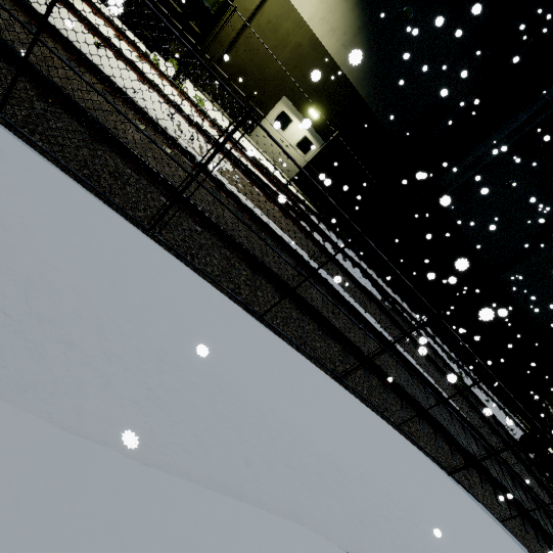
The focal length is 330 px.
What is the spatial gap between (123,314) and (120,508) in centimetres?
175

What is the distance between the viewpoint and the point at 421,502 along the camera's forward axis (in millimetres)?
5345

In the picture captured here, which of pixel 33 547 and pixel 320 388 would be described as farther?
pixel 320 388

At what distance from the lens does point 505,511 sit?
26.5 feet

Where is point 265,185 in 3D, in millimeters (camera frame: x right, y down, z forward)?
(-363, -2937, 10714)

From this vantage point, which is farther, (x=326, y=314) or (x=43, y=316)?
(x=326, y=314)

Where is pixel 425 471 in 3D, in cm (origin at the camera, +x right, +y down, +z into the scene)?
(292, 383, 628)

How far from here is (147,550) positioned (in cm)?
202

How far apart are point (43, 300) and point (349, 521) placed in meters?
4.17

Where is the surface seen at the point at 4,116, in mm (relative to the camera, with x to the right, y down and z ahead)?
(-3197, -1881, 3918)

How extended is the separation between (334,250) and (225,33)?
10.1 meters

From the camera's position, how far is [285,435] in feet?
12.8

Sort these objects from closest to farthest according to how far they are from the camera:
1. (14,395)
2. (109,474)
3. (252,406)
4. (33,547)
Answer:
(33,547)
(109,474)
(14,395)
(252,406)

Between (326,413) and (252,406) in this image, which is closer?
(252,406)

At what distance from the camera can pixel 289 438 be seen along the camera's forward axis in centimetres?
393

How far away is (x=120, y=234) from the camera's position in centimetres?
414

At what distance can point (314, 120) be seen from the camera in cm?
1595

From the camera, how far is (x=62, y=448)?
6.71 ft

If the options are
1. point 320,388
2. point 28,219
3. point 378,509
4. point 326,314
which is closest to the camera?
point 28,219

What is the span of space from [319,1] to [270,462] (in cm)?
1689

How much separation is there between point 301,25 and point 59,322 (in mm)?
16073

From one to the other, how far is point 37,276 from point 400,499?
5.62m

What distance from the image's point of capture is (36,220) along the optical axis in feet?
10.8
